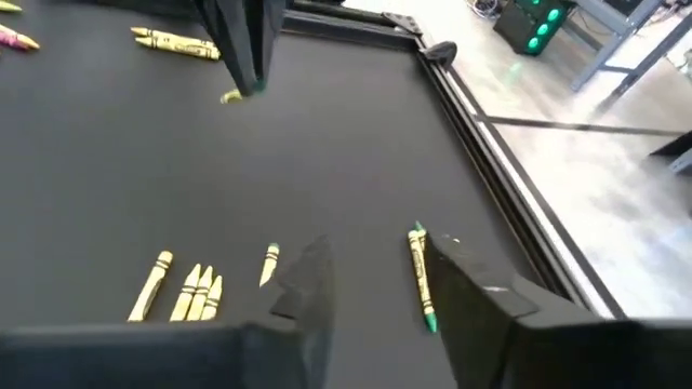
Give the 3D distance separating pixel x=558, y=218 and pixel x=227, y=267. Give it in centimetres. Roughly is fine. Write numbers in words.

One hundred eighty-eight centimetres

Is pixel x=464, y=40 or is pixel x=601, y=287 the farther one from the camera?

Pixel x=464, y=40

the camera and pixel x=218, y=143 more than 20 centimetres apart?

Yep

Camera-wise, pixel x=68, y=370 or pixel x=227, y=267, which is closer?

Pixel x=68, y=370

Of pixel x=558, y=218 and pixel x=639, y=24, which sits deeper in the scene?

Pixel x=639, y=24

